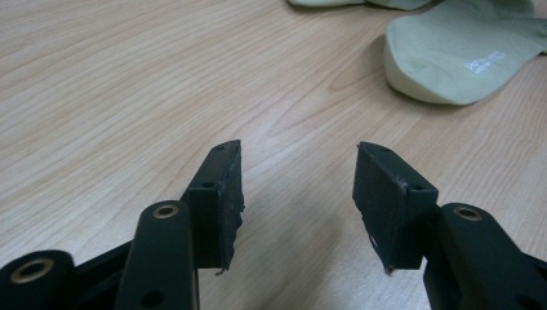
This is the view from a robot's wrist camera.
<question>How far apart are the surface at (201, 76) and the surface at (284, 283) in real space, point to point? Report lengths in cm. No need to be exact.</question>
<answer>11</answer>
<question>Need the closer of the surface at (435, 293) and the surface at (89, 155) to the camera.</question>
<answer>surface at (435, 293)</answer>
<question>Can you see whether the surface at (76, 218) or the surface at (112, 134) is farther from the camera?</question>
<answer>surface at (112, 134)</answer>
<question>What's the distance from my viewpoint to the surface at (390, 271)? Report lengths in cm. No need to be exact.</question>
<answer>8</answer>
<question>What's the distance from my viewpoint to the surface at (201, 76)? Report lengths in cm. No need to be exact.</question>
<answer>16</answer>
